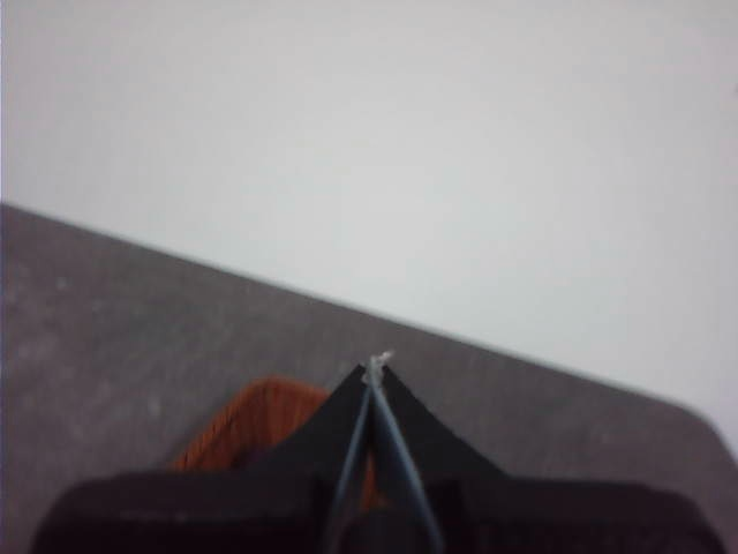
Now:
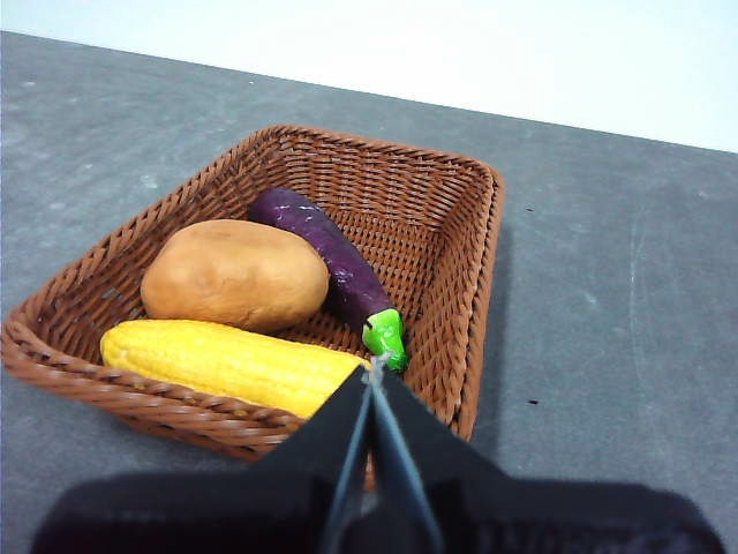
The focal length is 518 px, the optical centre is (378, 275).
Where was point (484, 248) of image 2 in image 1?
hidden
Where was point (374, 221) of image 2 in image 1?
hidden
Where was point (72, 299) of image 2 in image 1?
out of view
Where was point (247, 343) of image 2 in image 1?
out of view
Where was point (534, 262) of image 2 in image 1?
hidden
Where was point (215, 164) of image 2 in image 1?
[213, 422]
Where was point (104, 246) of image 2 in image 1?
hidden
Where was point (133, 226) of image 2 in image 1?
hidden
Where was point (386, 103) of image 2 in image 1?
[358, 318]
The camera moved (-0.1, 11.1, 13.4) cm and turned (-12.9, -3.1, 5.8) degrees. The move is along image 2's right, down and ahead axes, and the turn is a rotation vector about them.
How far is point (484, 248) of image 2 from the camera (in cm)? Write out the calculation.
Same point in image 1: hidden, so can't triangulate
Estimated depth: about 28.8 cm
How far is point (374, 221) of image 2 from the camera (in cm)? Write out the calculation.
Same point in image 1: hidden, so can't triangulate
Estimated depth: about 41.2 cm
